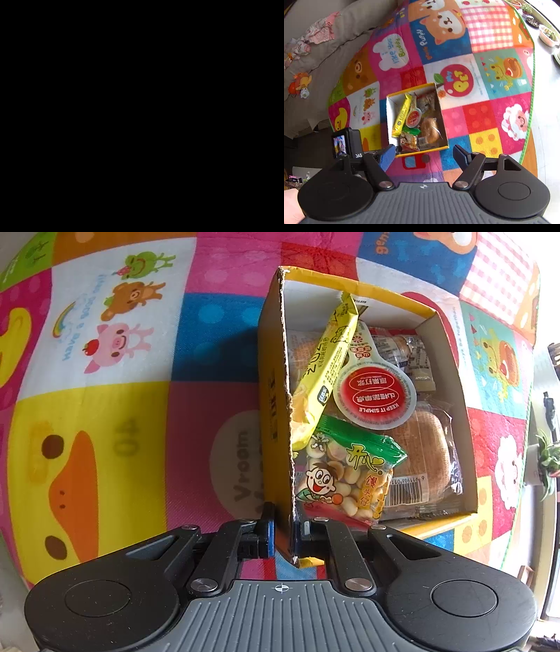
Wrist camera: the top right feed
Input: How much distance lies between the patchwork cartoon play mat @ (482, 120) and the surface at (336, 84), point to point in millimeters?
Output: 683
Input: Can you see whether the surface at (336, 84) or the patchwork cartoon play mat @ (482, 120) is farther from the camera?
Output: surface at (336, 84)
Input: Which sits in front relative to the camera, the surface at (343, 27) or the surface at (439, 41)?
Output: surface at (439, 41)
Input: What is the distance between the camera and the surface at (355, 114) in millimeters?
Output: 523
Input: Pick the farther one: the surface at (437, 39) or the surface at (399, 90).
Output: surface at (399, 90)
